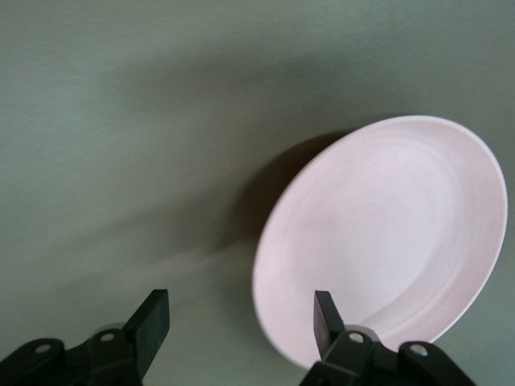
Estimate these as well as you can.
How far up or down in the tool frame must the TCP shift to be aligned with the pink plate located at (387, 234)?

Move 26 mm up.

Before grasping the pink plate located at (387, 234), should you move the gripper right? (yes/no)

Yes

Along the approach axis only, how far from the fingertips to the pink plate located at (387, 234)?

Close to 79 mm.

